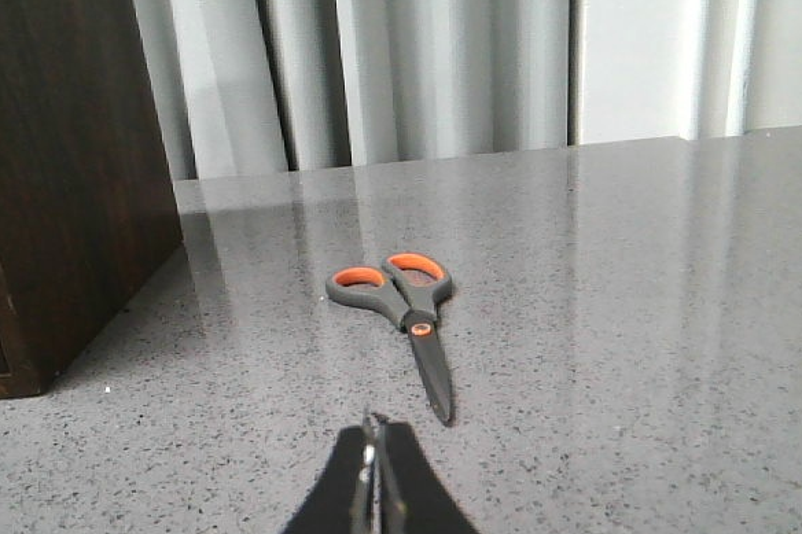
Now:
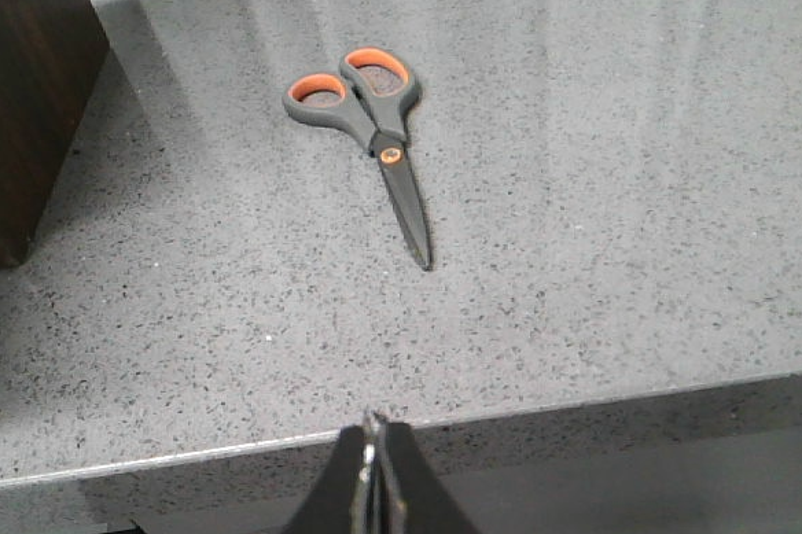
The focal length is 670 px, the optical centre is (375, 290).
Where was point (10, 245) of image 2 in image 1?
[42, 367]
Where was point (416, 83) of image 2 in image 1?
[451, 281]
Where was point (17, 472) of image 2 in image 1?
out of view
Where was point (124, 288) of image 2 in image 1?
[140, 417]
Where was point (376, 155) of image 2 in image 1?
[407, 329]
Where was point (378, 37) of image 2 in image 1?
[419, 251]
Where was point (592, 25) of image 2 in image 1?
[616, 257]
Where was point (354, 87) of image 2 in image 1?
[393, 279]
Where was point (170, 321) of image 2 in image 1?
[179, 449]
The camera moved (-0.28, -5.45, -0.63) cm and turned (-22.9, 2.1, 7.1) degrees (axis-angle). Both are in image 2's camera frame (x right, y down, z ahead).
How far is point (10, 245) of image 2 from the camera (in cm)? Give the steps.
Match in image 1: (42, 367)
Lens distortion: small
With the camera's turn undone = (42, 367) rotated by (22.9, -2.1, -7.1) degrees = (-2, 138)
Disparity in y = 138 - 245 = -107 px
Pixels from centre = 138 - 290 = -152 px
Depth = (focal length * move down - pixels from centre * move ahead) / disparity = (670 * (-5.45) - (-152) * (-0.63)) / (-107) = (-3651.5 - 95.76) / (-107) = -3747.26 / (-107) = 35.0 cm
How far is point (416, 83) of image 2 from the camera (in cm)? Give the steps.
Match in image 1: (451, 281)
Lens distortion: small
With the camera's turn undone = (451, 281) rotated by (22.9, -2.1, -7.1) degrees = (412, -12)
Disparity in y = -12 - 83 = -95 px
Pixels from centre = -12 - 290 = -302 px
Depth = (focal length * move down - pixels from centre * move ahead) / disparity = (670 * (-5.45) - (-302) * (-0.63)) / (-95) = (-3651.5 - 190.26) / (-95) = -3841.76 / (-95) = 40.4 cm
